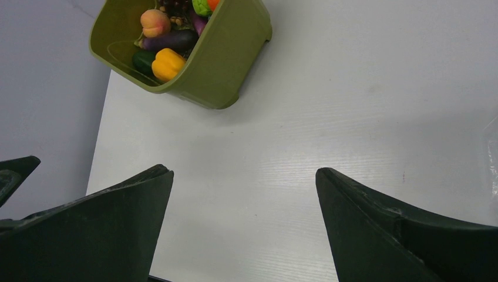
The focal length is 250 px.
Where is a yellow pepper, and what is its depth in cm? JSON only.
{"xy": [168, 63], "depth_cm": 54.0}
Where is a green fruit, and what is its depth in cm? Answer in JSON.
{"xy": [144, 57], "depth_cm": 61.7}
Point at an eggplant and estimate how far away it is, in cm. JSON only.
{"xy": [178, 40], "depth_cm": 56.3}
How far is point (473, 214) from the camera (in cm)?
30.2
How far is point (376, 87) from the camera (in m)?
0.394
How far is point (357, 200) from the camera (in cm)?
9.5
